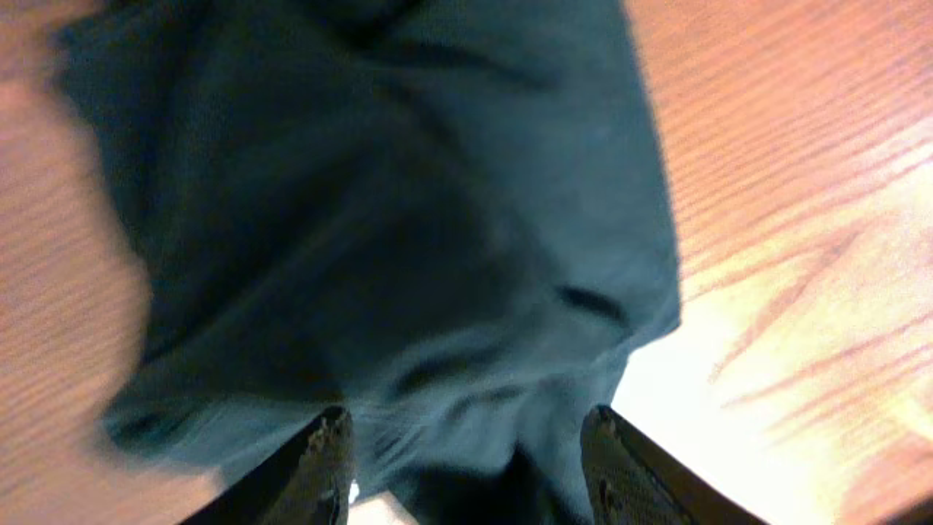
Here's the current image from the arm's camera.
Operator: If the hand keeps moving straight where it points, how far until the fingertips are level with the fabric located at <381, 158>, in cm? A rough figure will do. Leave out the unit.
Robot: 8
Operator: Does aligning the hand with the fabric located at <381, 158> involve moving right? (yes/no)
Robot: No
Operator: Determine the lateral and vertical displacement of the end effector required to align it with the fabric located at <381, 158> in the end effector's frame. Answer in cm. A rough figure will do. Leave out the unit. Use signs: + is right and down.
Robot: (-3, -4)
